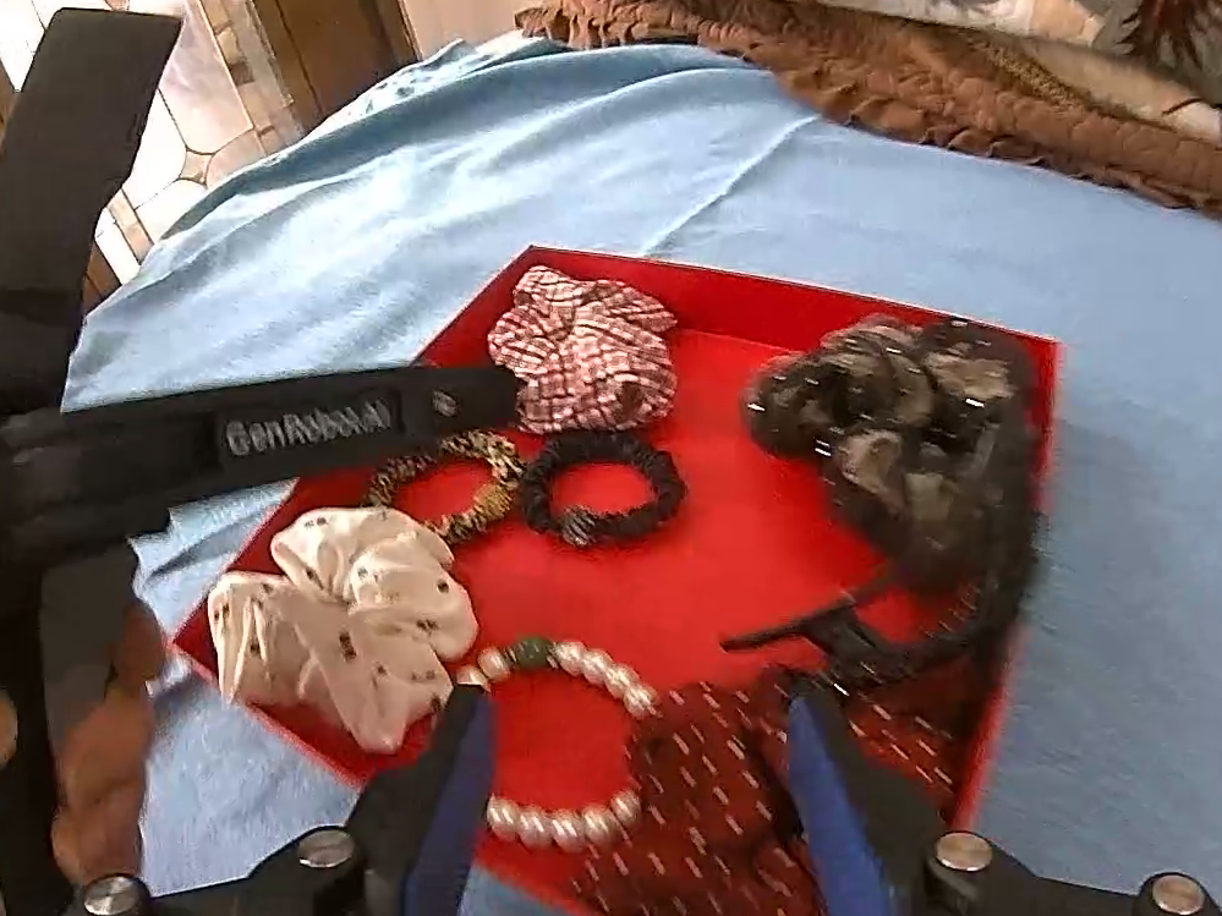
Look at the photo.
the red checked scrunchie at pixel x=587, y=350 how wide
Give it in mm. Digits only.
70

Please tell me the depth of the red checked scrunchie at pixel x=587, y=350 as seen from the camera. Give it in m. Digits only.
0.272

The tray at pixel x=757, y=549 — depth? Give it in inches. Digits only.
9.6

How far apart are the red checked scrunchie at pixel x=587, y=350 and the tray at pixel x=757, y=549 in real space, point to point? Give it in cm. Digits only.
9.6

